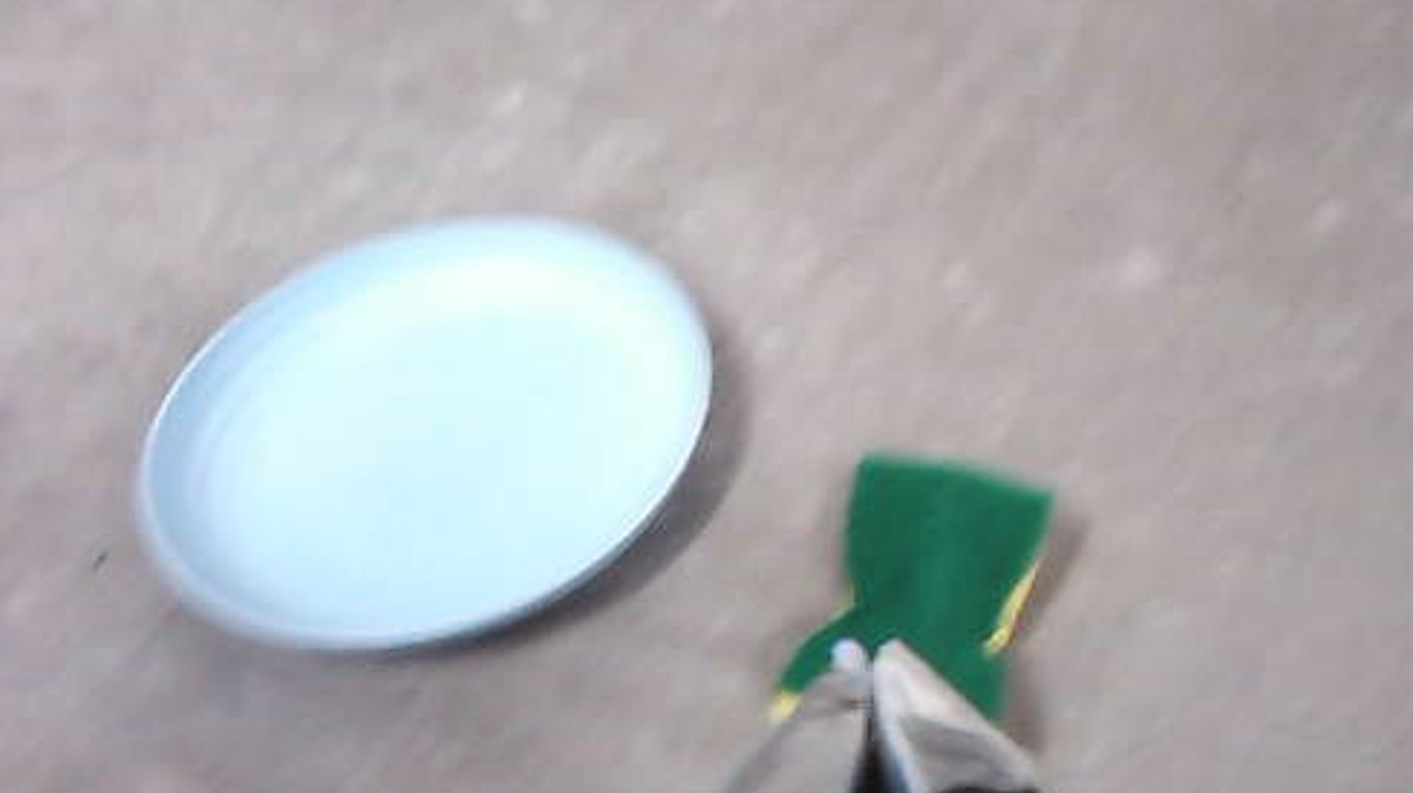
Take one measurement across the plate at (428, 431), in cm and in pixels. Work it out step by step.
Physical size ≈ 20.4 cm
Edge pixels: (143, 530), (707, 342)
Size in pixels = √((707 - 143)² + (530 - 342)²) = 595 px
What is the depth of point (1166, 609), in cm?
43.5
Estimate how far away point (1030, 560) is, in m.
0.424
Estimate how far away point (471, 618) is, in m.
0.429
